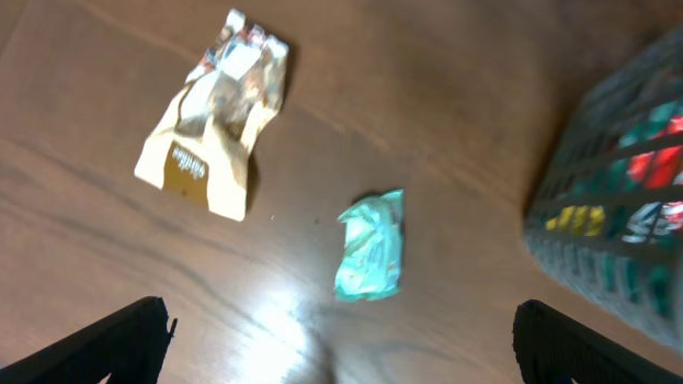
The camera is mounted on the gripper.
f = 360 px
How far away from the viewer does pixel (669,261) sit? 16.9 centimeters
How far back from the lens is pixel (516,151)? 41.9 centimeters
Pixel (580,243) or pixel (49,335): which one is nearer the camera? Pixel (580,243)
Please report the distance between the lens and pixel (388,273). 38.8 centimeters
